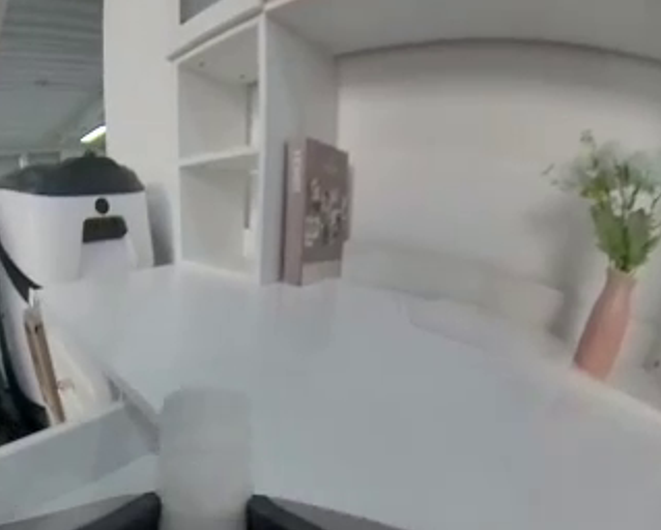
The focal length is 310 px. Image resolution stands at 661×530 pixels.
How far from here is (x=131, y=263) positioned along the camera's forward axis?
37.88 inches

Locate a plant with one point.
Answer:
(610,290)

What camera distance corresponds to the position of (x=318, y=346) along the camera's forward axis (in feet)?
1.22

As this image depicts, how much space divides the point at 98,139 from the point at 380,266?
19.029 feet

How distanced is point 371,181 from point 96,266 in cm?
85.3

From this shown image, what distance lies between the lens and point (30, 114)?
11.039 ft

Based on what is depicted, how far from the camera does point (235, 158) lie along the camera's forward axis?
25.21 inches

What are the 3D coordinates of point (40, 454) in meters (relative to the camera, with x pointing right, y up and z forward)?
(-0.254, -0.165, 0.164)

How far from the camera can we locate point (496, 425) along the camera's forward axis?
271mm

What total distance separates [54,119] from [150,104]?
4.90m

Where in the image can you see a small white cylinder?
[204, 508]

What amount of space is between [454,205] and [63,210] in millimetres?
1016

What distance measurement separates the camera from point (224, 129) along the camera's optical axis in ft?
2.69

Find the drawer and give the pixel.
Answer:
(17,464)

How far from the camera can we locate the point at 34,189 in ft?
2.20

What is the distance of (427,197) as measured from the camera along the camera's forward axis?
70.1 centimetres

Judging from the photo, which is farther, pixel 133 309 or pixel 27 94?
pixel 27 94

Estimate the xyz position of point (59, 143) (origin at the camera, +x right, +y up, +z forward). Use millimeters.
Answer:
(-4354, 2459, 4118)

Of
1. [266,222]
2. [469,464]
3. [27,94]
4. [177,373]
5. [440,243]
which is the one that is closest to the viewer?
[469,464]

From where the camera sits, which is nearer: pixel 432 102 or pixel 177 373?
pixel 177 373
